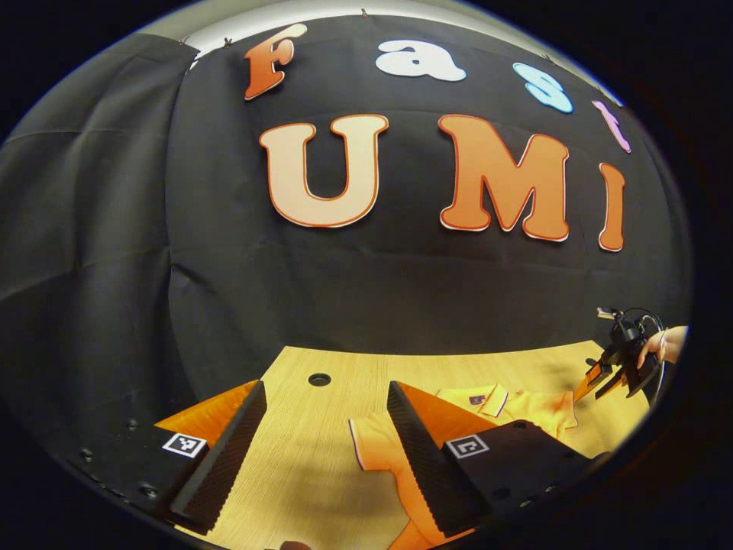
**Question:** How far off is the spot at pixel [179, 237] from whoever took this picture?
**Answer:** 49.8 centimetres.

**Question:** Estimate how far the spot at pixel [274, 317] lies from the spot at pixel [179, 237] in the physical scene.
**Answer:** 37.4 centimetres.

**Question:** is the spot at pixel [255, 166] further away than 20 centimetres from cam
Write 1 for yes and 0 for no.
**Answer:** 1

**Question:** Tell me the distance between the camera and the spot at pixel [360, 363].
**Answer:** 63.2 centimetres.

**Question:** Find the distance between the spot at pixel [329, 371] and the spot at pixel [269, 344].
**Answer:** 21.4 centimetres.

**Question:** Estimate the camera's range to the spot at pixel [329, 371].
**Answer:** 58.6 centimetres.

